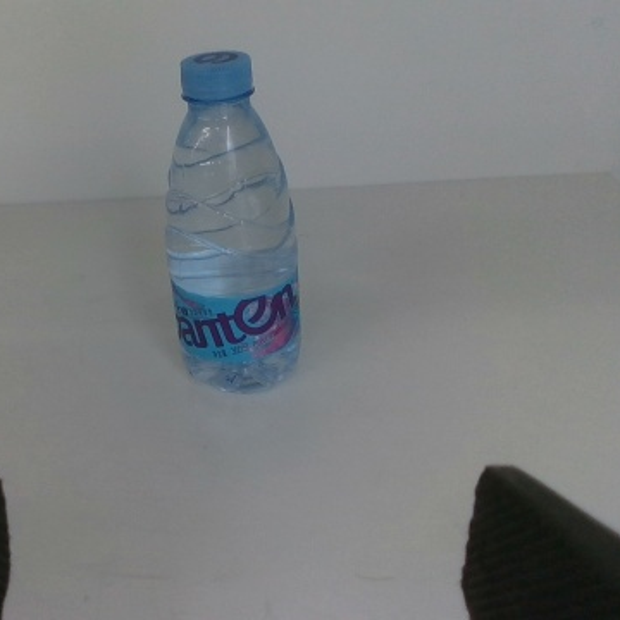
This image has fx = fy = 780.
Q1. How far are you from the bottle located at <229, 235>? Measure from the fingertips. (in meters)
A1. I'd put it at 0.246m.

